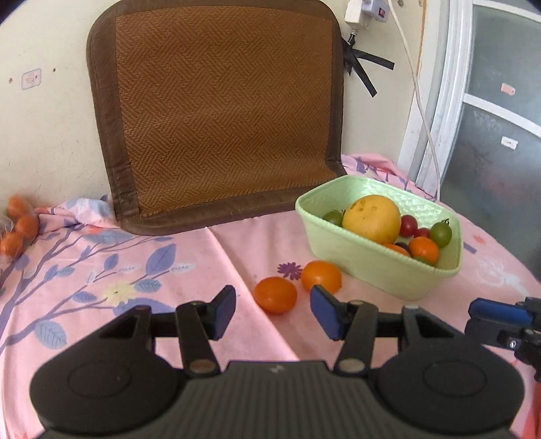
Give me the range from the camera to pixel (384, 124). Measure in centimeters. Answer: 50.2 cm
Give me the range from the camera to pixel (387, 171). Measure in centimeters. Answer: 51.5 cm
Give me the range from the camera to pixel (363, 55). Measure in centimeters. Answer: 37.6 cm
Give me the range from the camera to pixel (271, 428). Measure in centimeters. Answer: 3.8 cm
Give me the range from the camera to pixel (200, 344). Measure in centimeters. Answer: 6.9 cm
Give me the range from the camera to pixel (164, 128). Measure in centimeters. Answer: 28.9 cm
